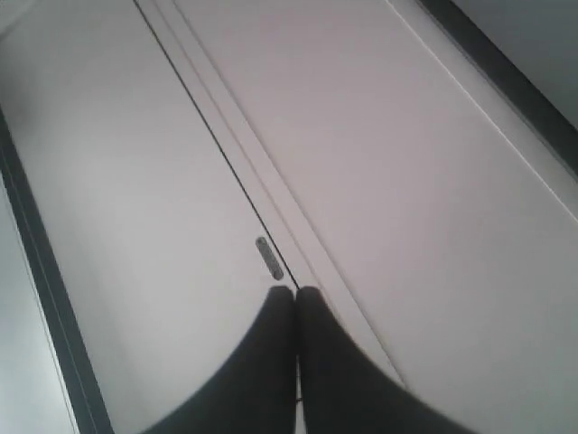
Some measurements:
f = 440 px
Input: How far is it from pixel (x=200, y=323) over to pixel (x=221, y=393)? Report lengths in metres. A rough figure will do.
Output: About 0.34 m apart.
Input: Camera-wise, pixel (x=221, y=393) or pixel (x=46, y=152), which is closer?
Output: That's pixel (x=221, y=393).
Input: depth from camera for pixel (x=341, y=367)
Report lengths in metres. A rough figure will do.
Output: It's about 0.08 m away.
Input: depth from camera for pixel (x=293, y=114)
Report lengths in metres. A rough figure will do.
Output: Estimated at 0.41 m.
